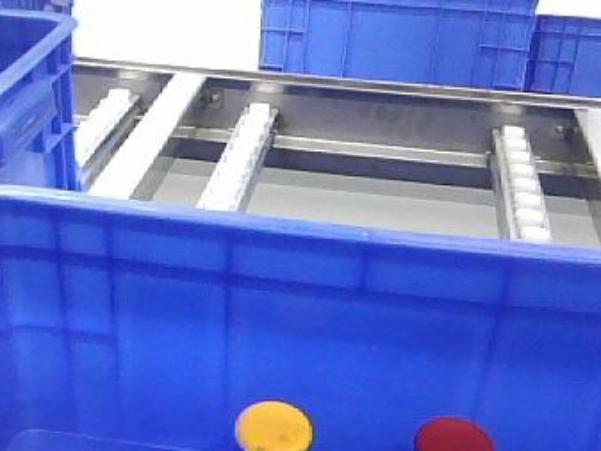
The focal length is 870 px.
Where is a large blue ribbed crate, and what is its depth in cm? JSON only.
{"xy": [452, 36], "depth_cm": 120.3}
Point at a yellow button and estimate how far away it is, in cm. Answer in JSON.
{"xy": [273, 432], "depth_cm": 42.4}
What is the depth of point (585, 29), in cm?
137.5
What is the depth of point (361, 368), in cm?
45.9
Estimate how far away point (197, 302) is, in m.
0.45
